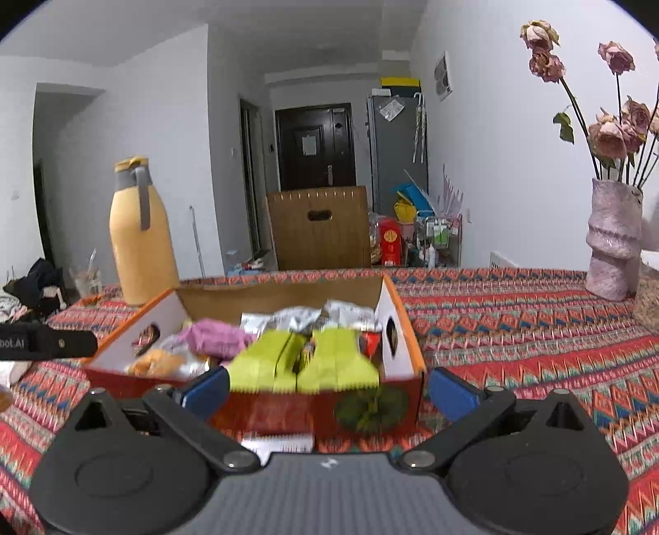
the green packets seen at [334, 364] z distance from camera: 8.4 in
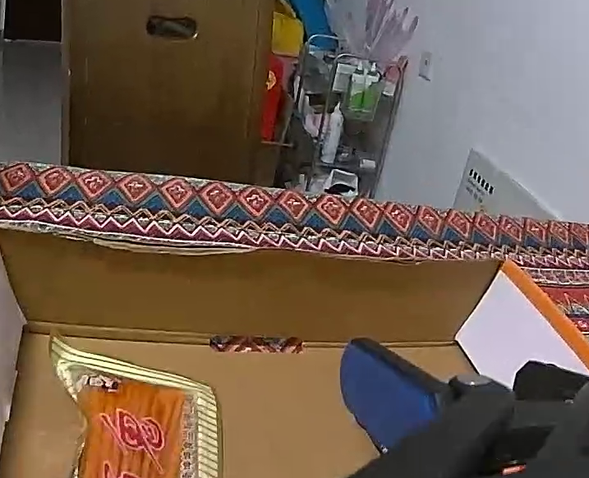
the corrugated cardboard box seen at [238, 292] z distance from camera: 13.6 in
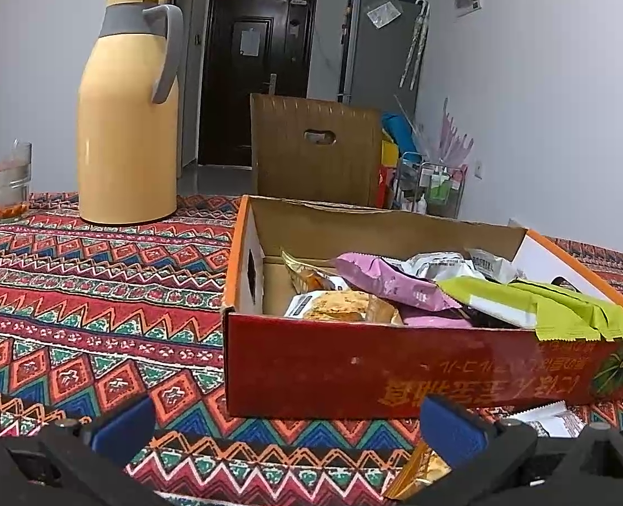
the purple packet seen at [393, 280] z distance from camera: 11.4 in
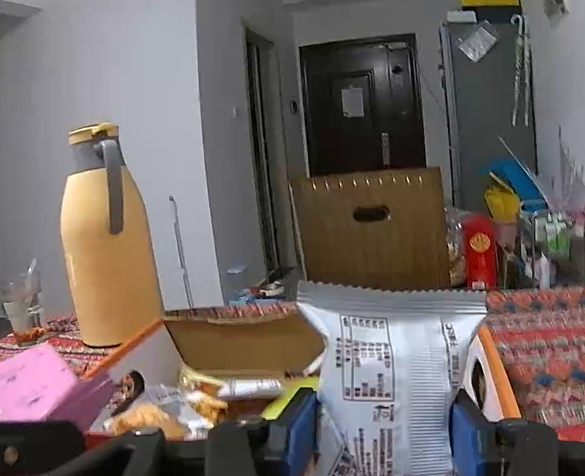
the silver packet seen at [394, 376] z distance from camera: 4.8 in
